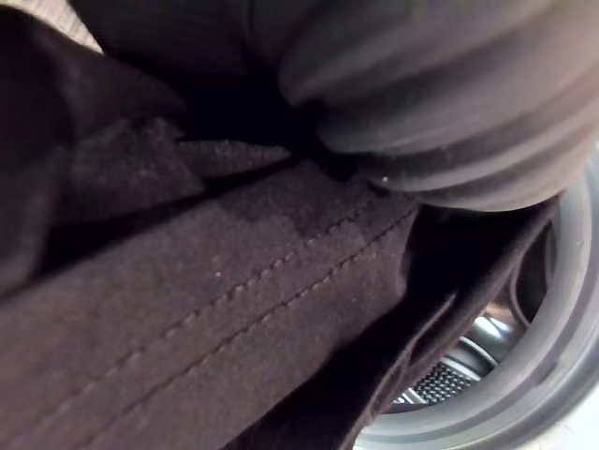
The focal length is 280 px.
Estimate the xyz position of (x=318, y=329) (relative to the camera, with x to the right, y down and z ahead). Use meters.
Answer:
(0.003, 0.023, 0.068)

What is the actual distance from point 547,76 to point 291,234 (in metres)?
0.061

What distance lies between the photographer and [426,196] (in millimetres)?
69

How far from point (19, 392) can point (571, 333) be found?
0.297 meters

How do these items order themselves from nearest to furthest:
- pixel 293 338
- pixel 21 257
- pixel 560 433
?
pixel 21 257
pixel 293 338
pixel 560 433

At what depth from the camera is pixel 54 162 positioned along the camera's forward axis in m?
0.049

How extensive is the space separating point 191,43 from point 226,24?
11mm

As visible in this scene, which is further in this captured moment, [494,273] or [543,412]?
[543,412]

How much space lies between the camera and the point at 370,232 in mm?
70

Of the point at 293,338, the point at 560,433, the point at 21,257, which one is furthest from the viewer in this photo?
the point at 560,433

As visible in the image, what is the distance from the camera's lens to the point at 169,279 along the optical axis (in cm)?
5.5

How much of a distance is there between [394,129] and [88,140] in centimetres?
6.0

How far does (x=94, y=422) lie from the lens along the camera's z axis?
0.047m

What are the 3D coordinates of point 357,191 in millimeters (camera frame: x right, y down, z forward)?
(12, -10, 69)

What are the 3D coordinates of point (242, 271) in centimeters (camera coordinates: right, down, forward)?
(-1.4, 0.8, 6.1)

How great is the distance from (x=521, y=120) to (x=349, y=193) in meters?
0.039

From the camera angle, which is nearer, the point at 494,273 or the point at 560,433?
the point at 494,273

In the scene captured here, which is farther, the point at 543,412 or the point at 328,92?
the point at 543,412

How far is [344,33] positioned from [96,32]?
0.218 ft

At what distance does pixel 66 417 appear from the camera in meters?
0.045

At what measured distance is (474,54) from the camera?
52 millimetres

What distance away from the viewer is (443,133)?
60mm

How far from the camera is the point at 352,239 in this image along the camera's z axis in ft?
0.223
